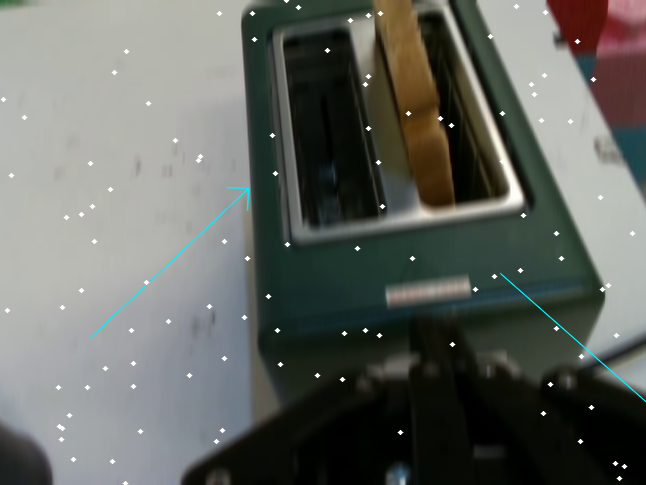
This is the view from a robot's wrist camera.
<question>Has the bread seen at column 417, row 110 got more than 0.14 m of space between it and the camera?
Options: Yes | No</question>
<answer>Yes</answer>
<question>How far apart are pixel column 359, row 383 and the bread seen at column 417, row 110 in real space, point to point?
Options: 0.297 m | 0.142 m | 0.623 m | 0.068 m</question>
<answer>0.142 m</answer>
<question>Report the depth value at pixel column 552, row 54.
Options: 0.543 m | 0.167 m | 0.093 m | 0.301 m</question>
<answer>0.543 m</answer>
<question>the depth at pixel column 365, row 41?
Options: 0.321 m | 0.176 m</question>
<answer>0.321 m</answer>
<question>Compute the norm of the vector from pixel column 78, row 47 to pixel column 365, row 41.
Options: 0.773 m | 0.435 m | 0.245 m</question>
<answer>0.435 m</answer>
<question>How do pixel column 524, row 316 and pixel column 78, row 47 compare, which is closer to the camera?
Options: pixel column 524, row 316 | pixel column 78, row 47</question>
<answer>pixel column 524, row 316</answer>
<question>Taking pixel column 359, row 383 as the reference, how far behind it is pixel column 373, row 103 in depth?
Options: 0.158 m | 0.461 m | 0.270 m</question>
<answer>0.158 m</answer>
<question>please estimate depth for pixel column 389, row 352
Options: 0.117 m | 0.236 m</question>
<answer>0.236 m</answer>
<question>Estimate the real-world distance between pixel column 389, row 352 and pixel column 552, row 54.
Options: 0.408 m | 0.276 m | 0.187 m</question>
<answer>0.408 m</answer>
